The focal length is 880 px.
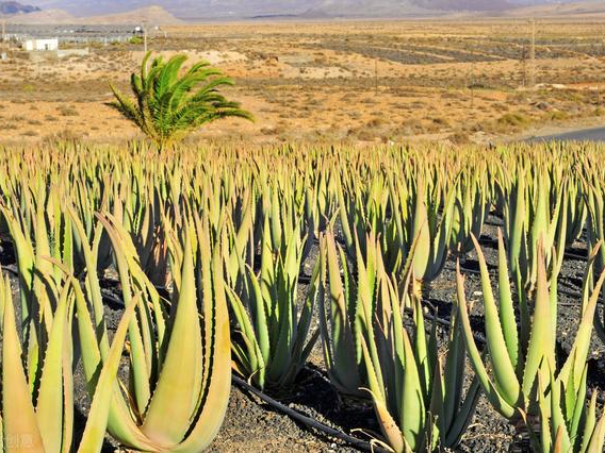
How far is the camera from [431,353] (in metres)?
3.11

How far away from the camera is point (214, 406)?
2.85m

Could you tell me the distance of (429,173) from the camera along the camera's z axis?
6766mm

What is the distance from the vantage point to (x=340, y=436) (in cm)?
337

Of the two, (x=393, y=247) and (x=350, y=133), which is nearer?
(x=393, y=247)

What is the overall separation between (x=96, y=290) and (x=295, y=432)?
1012mm

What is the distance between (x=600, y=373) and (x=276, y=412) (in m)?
1.58

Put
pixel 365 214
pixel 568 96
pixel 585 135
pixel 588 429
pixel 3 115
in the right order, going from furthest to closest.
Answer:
pixel 568 96, pixel 3 115, pixel 585 135, pixel 365 214, pixel 588 429

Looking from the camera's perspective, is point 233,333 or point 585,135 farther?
point 585,135

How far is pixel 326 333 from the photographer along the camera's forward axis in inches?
142

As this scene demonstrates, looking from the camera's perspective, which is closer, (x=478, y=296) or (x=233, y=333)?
(x=233, y=333)

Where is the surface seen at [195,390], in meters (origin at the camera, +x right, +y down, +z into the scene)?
(-0.34, 0.52, 2.78)

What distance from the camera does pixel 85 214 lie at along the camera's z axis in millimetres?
5599

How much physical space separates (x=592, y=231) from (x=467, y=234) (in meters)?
0.90

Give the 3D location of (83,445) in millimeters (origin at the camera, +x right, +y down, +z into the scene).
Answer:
(-564, 564, 2280)

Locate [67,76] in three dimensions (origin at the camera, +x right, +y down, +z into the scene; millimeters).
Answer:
(-13779, -8843, 51951)

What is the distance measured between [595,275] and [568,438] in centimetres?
265

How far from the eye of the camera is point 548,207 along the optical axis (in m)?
5.40

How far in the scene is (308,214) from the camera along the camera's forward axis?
20.2 feet

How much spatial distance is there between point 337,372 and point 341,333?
0.19m

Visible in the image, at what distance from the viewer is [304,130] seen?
27126 mm

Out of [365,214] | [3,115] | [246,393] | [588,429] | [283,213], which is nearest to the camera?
[588,429]

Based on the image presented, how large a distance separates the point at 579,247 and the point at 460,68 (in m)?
57.0
